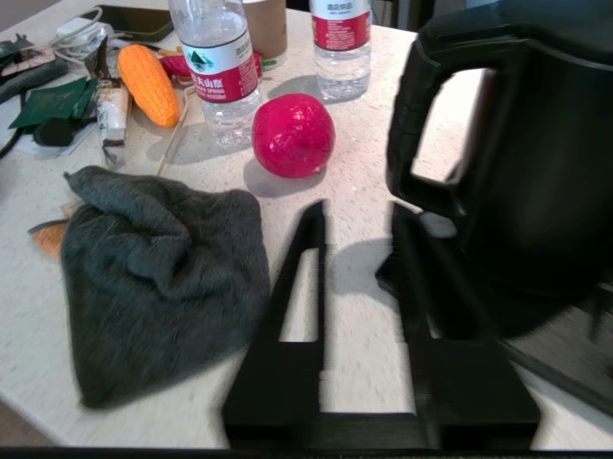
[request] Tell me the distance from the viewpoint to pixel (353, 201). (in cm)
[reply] 39.6 centimetres
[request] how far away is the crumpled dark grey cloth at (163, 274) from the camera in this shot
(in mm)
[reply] 330 millimetres
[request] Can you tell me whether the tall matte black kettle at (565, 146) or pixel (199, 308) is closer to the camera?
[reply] the tall matte black kettle at (565, 146)
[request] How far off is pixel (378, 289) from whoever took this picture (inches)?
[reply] 13.2 inches
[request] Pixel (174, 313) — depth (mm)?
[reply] 329 millimetres
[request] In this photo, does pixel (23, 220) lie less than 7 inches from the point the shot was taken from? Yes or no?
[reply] no
